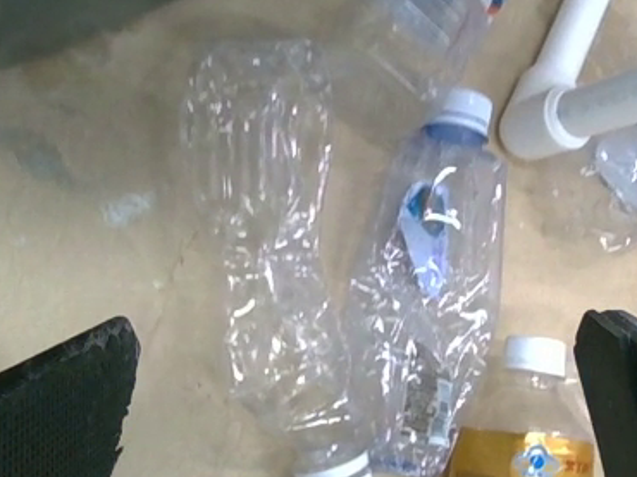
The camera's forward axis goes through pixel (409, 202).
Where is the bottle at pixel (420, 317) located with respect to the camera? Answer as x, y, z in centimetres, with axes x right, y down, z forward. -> [0.5, 5.2, 33.8]
